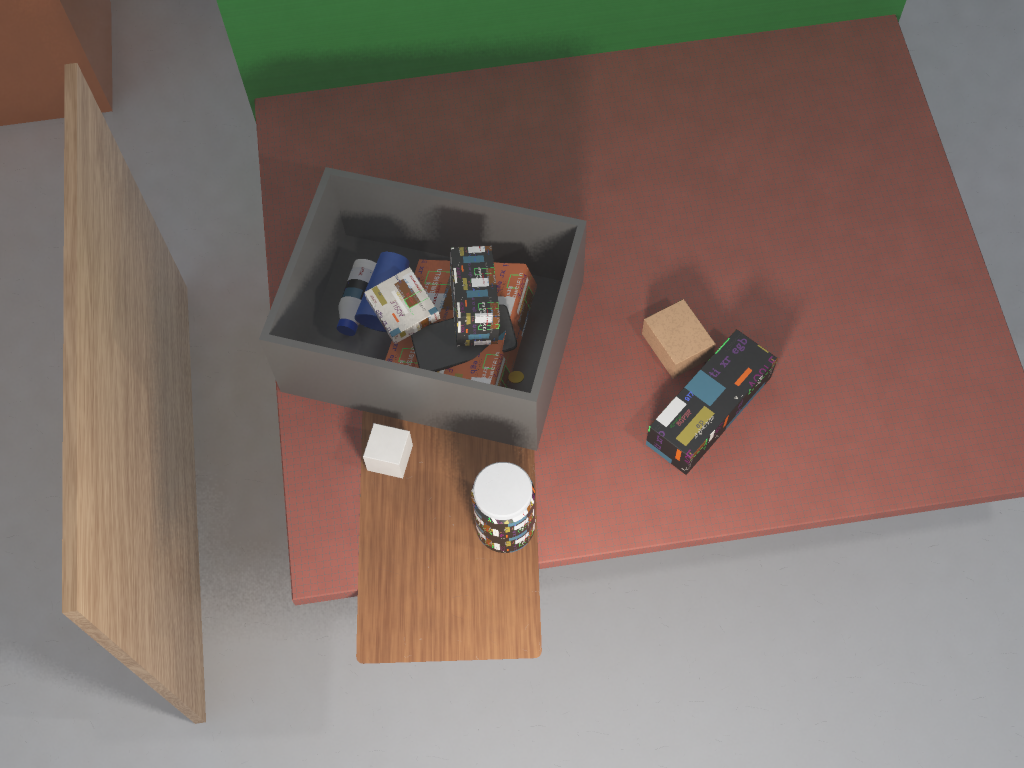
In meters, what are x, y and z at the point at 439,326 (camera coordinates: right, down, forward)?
(-0.105, -0.084, 1.888)

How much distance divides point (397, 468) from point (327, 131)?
64.4 centimetres

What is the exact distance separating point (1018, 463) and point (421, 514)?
0.871 m

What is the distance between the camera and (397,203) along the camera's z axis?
6.419 ft

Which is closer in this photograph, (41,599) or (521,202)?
(521,202)

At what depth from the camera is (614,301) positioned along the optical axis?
6.632 ft

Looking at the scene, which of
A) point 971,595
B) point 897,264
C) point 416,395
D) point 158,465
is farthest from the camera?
point 971,595

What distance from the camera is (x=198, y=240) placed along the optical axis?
279.9 cm

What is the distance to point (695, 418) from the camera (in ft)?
6.096

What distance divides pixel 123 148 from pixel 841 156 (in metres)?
1.620

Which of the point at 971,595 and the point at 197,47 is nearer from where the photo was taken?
the point at 971,595

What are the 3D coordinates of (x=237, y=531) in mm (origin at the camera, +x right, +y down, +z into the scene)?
(-530, 285, 2506)

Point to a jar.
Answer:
(504, 507)

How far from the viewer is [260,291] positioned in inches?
107.85

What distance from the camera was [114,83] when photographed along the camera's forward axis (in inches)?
117.74

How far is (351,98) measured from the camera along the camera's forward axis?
220.5 cm

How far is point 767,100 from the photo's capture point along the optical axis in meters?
2.184

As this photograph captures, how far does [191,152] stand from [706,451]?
1.542m
